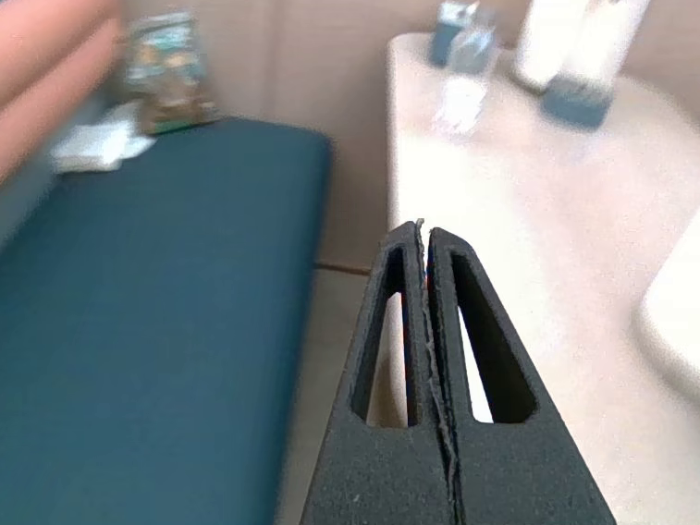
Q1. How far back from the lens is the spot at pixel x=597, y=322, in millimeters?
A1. It's about 643 mm away.

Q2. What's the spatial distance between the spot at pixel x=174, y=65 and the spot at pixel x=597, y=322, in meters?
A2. approx 1.050 m

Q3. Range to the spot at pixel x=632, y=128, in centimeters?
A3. Maybe 110.3 cm.

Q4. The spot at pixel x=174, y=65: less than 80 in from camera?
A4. yes

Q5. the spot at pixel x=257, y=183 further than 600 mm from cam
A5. yes

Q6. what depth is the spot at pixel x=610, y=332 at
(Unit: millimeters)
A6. 632 mm or so.

